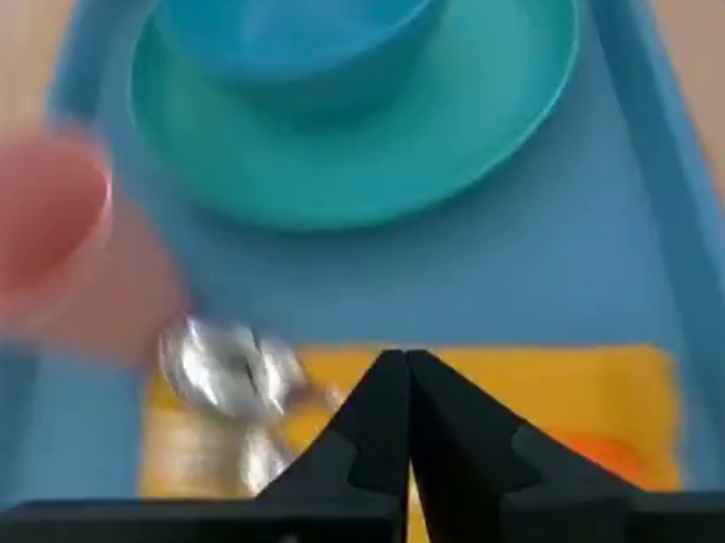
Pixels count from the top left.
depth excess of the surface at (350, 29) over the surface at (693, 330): 5.9 cm
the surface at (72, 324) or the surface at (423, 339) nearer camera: the surface at (72, 324)
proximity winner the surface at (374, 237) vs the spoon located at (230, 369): the spoon located at (230, 369)
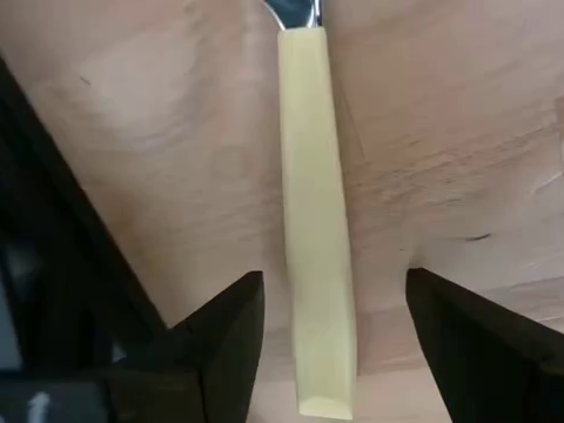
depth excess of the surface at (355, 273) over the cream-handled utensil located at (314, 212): 2.2 cm
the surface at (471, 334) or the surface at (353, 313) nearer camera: the surface at (471, 334)
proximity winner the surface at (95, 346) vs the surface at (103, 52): the surface at (103, 52)
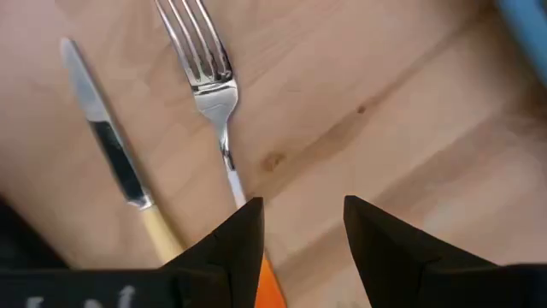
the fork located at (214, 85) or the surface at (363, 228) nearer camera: the surface at (363, 228)
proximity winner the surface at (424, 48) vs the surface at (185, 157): the surface at (424, 48)
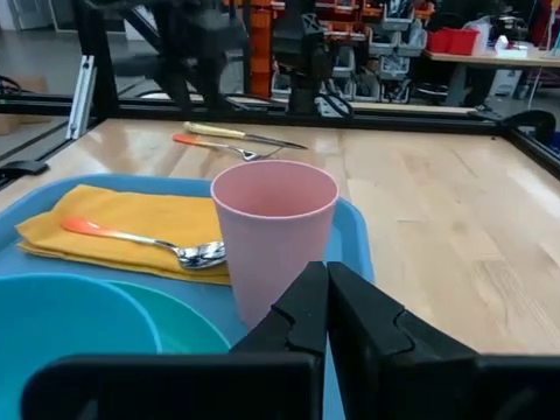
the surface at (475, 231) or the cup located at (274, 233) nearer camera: the cup located at (274, 233)
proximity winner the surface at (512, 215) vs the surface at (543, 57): the surface at (512, 215)
